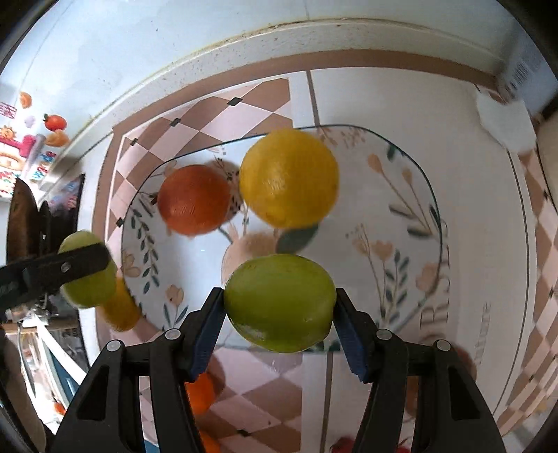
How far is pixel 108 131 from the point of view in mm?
269

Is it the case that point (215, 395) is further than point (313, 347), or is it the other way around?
point (215, 395)

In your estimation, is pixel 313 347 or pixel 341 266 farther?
pixel 341 266

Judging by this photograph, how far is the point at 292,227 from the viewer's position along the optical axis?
127 millimetres

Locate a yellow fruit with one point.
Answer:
(120,308)

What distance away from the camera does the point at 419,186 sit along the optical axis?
0.407 feet

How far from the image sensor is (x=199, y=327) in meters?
0.076

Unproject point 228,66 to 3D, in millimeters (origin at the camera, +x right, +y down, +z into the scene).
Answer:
(-61, -215, 204)

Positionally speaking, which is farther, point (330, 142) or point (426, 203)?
point (330, 142)

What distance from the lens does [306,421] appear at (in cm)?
14.7

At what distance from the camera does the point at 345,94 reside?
0.172 meters

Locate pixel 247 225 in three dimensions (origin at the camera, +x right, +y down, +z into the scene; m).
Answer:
(-0.025, -0.009, 0.173)

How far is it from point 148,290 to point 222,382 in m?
0.117

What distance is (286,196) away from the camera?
0.365 feet

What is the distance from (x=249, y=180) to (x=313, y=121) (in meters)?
0.107

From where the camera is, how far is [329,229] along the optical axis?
0.513ft

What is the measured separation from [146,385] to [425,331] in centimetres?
32.6

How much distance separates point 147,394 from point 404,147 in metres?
0.416

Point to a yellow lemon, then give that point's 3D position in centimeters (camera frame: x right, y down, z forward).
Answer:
(288, 177), at (0.6, -3.0, 10.8)
